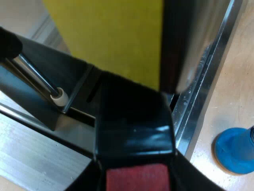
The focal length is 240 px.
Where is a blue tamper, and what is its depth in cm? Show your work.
Position in the image: (236, 149)
Opposite edges: (232, 127), (232, 173)
Size in the image = 173 − 127 = 46 px
Real size ≈ 5.0 cm
Depth = focal length × real size / size in the image = 240 × 5.0 / 46 = 26.1 cm
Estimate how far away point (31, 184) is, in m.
0.230
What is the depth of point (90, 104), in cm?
24.9
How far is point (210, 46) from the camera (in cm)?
26.7
